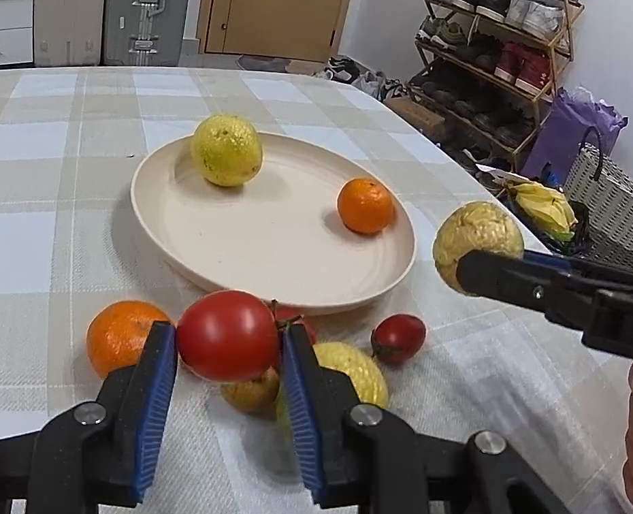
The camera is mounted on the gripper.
- In this picture, how far from the camera is the point at x=495, y=78?
- Somewhere near 1607 mm.
- Which of the point at x=578, y=243 and the point at x=244, y=141 is the camera farther from?
- The point at x=578, y=243 sits farther back.
- How far away from the viewer does the point at x=173, y=26 sit?
- Estimated at 1499 mm.
- What depth does the camera see the point at x=348, y=219 at?
- I'd estimate 355 mm.
- Who's farther from the camera here, the point at x=539, y=216 or the point at x=570, y=291?
- The more distant is the point at x=539, y=216.
- How much is the distance from the point at x=244, y=141 to the point at x=570, y=291?
- About 263 mm, straight-line.
